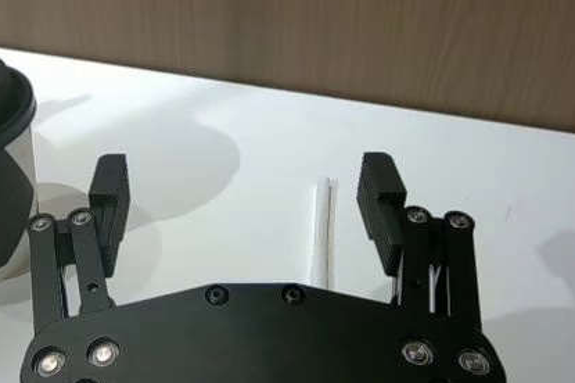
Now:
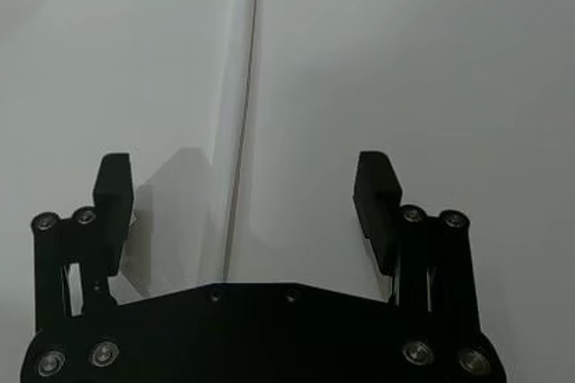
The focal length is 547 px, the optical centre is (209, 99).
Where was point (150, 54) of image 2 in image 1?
hidden
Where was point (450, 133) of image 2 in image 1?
out of view
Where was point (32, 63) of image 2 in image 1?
hidden
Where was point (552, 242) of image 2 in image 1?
out of view
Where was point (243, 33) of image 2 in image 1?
hidden
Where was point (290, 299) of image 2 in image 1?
on the gripper
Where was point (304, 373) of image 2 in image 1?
on the gripper
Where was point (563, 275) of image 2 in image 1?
out of view
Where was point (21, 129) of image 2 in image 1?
out of view
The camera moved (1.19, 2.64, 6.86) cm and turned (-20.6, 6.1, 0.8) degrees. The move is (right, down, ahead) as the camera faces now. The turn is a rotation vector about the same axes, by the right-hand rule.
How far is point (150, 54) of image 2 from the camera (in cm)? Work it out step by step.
In image 1: hidden, so can't triangulate
Depth by eye: about 22.9 cm
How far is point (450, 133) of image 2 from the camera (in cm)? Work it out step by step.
In image 1: out of view, so can't triangulate
Depth by eye: about 21.5 cm
